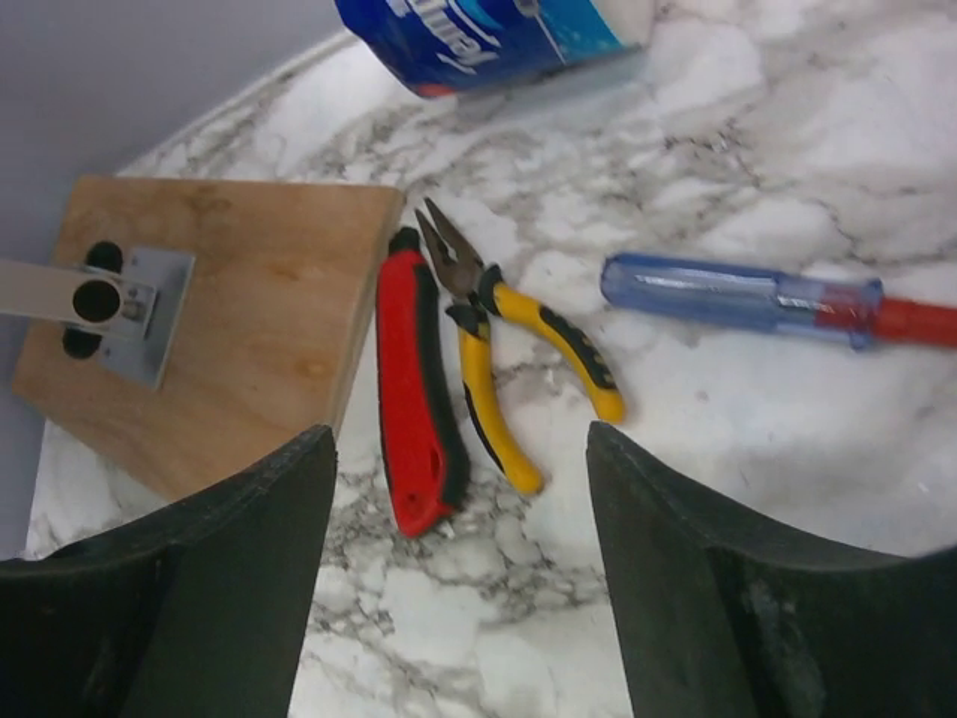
Q: Which direction, left or right, in the camera's frame, would you tell someone to slide the marble so it sits level with the gripper side to side?
A: left
Q: If the camera rolled a half turn around its lens axis, which side of the image would the marble be on, left or right?
A: left
Q: Which way should the camera pan to bring the wooden board at (277, 310) to the middle of the frame: right or left?
A: left
